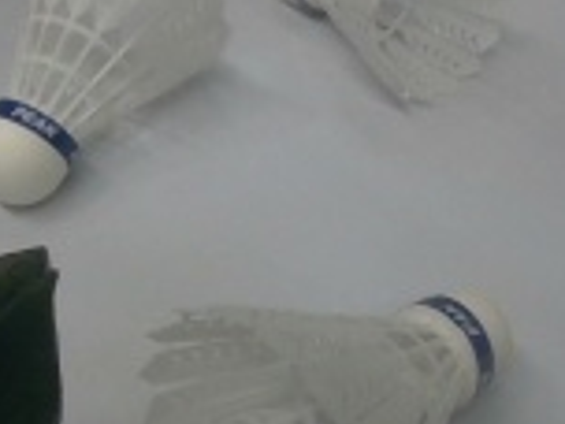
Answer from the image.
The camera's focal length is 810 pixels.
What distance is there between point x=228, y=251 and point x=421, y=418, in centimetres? about 8.8 cm
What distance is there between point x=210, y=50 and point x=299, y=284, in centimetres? about 8.1 cm
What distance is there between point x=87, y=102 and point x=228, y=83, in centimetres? about 5.8 cm
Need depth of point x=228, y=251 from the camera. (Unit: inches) about 8.8 in
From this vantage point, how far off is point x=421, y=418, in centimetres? about 15.0 cm
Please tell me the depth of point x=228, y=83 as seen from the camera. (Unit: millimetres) about 271 mm
